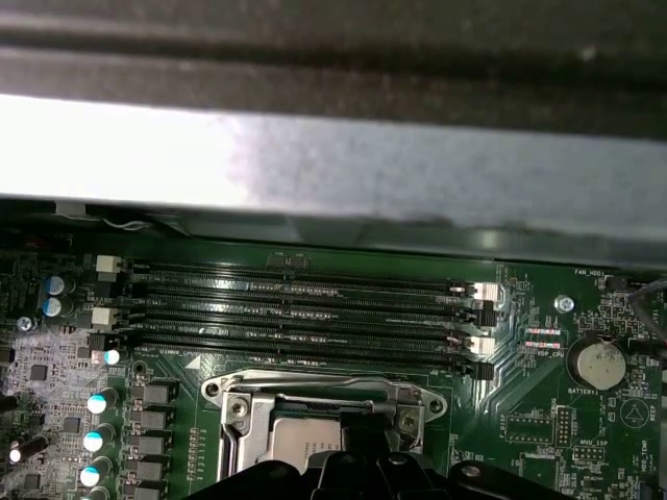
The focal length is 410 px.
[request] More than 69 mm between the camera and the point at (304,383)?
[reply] yes
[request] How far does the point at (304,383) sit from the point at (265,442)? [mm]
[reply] I'd say 28 mm.
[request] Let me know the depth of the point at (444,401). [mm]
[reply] 172 mm, roughly.
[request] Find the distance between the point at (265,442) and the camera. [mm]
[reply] That's 165 mm.
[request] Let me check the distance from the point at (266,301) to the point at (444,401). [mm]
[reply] Best guess: 86 mm.
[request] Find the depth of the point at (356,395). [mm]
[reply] It's 171 mm away.
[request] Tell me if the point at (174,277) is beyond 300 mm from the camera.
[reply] no
